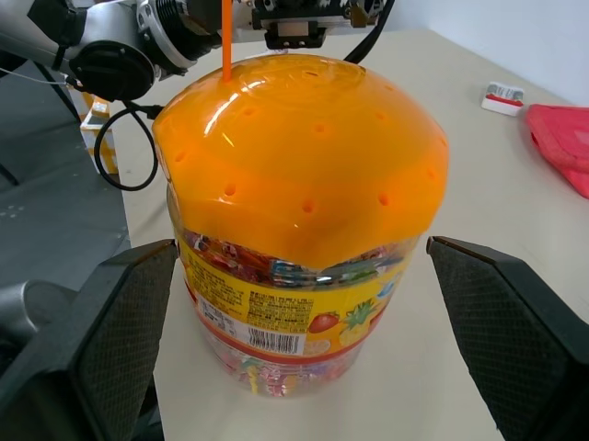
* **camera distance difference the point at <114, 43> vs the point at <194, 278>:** 0.09 meters
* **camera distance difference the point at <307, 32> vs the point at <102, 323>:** 0.17 meters
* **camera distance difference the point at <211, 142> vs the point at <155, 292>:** 0.06 meters
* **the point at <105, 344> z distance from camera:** 0.06 meters
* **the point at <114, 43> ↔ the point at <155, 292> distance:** 0.26 meters
